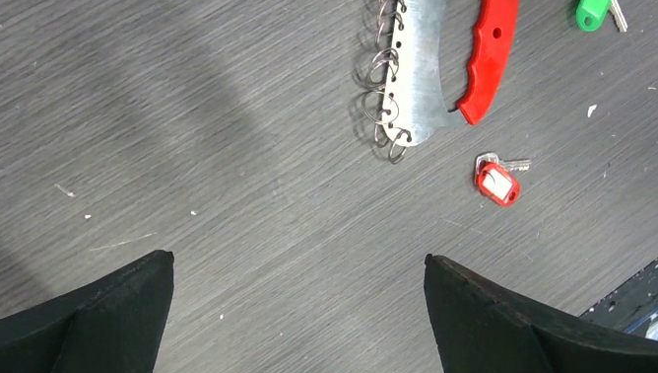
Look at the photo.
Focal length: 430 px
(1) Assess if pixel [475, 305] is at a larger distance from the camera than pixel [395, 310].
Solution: Nope
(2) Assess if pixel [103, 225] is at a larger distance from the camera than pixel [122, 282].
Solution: Yep
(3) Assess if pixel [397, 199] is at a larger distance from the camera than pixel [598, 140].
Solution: Nope
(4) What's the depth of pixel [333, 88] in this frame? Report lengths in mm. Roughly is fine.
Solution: Roughly 256 millimetres
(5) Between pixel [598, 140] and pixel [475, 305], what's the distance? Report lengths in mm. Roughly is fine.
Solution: Roughly 316 millimetres
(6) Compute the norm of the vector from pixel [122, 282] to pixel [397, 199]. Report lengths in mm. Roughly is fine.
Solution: Roughly 215 millimetres
